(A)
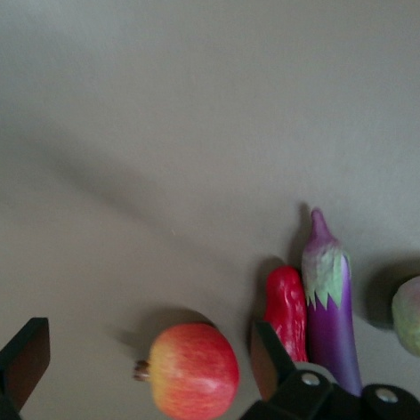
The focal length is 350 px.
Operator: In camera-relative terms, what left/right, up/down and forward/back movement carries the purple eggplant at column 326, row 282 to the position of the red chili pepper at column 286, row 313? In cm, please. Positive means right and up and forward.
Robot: (-2.8, -2.7, 1.3)
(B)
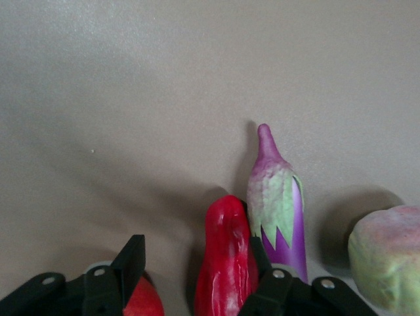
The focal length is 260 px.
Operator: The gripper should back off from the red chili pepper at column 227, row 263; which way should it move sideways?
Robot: left
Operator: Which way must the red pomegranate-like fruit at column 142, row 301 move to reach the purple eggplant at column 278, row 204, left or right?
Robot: right
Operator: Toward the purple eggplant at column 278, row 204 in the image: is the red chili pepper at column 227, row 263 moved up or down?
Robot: up
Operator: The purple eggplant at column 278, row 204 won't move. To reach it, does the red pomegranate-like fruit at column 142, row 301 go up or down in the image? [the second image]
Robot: up
